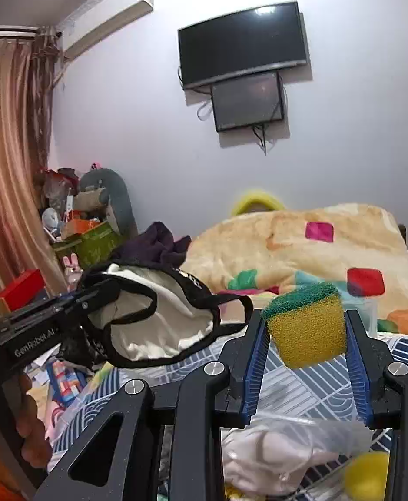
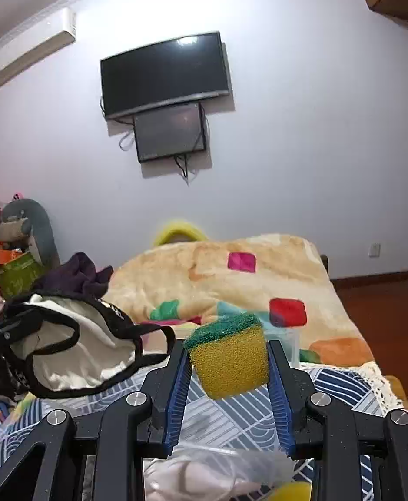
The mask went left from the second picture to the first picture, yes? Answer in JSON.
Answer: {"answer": "no"}
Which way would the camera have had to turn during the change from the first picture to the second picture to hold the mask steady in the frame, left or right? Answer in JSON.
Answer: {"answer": "left"}
